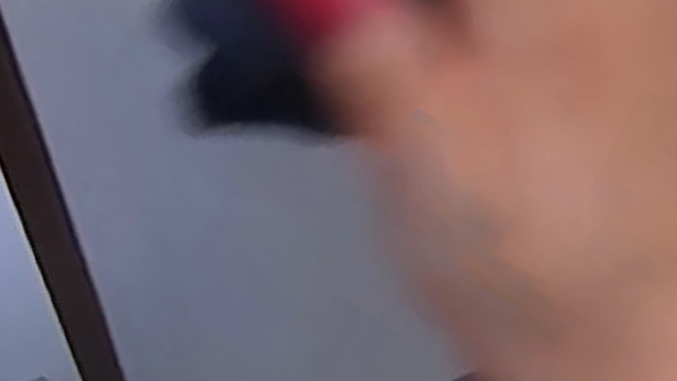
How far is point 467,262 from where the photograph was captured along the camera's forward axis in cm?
16.1

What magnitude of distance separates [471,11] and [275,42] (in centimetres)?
3.4

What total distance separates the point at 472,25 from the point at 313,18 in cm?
2.7

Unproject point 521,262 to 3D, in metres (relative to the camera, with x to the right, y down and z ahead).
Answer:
(0.033, 0.013, 0.158)

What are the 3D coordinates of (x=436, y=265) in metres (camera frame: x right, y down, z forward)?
(0.018, 0.014, 0.163)

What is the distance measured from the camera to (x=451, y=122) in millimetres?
154

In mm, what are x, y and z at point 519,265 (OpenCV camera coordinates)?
(33, 13, 159)

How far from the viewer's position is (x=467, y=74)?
15.3 cm

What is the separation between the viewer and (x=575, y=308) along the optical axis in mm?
162

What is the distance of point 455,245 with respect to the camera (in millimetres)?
160

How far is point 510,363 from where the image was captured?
0.173m

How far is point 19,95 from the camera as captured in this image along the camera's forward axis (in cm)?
19.3

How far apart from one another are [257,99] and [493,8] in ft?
0.151

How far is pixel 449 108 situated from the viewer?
6.05 inches

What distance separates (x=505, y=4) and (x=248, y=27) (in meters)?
0.045

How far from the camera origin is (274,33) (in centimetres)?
15.5
